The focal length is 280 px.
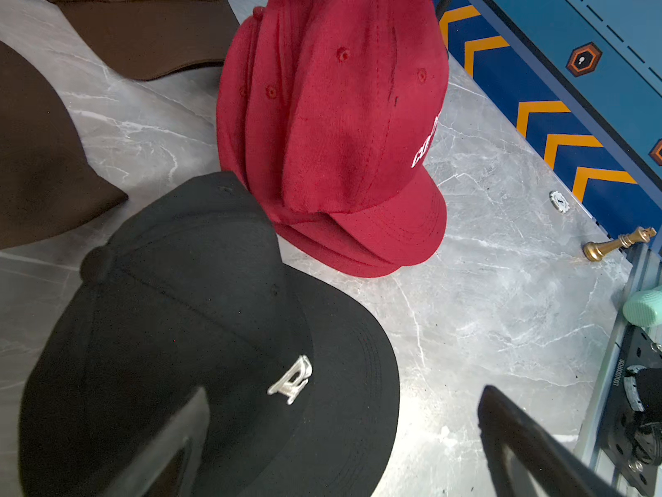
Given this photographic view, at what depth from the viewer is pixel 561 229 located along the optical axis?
424 mm

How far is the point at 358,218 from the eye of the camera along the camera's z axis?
22.7 cm

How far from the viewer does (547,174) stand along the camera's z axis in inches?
18.59

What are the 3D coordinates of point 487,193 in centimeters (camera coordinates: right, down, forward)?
(23.0, -7.6, 39.5)

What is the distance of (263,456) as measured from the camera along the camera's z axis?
178mm

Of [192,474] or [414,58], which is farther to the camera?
[414,58]

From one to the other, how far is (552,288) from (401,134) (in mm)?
345

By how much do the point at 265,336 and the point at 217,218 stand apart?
0.06 m

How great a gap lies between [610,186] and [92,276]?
745mm

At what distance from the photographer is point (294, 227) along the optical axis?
24.5cm

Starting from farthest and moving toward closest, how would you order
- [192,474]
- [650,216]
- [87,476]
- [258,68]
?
[650,216]
[258,68]
[87,476]
[192,474]

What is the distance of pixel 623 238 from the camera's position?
383 millimetres

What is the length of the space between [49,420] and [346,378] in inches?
6.44

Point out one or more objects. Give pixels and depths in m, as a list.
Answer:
- black cap (195, 322): 0.128 m

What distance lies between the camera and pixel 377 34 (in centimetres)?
15.4

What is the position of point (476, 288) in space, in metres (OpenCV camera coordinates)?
(0.173, 0.044, 0.322)

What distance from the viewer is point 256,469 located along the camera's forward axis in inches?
7.02

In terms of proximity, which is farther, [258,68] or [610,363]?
[610,363]
